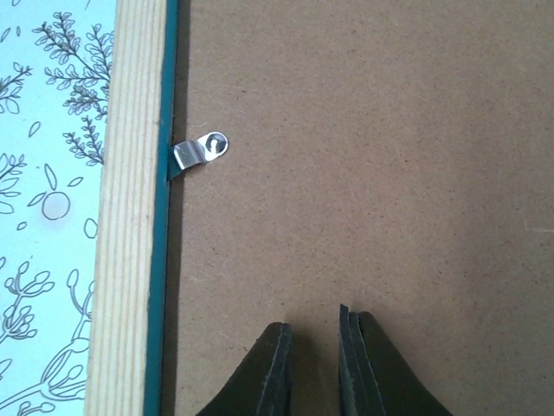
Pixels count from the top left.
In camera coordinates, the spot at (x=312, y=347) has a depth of 9.9 centimeters.
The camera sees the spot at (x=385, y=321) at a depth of 9.9 centimeters.
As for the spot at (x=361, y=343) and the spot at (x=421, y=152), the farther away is the spot at (x=421, y=152).
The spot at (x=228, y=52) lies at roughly 11.8 centimeters from the camera.
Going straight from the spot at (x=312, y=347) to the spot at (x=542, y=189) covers 7.9 centimeters.
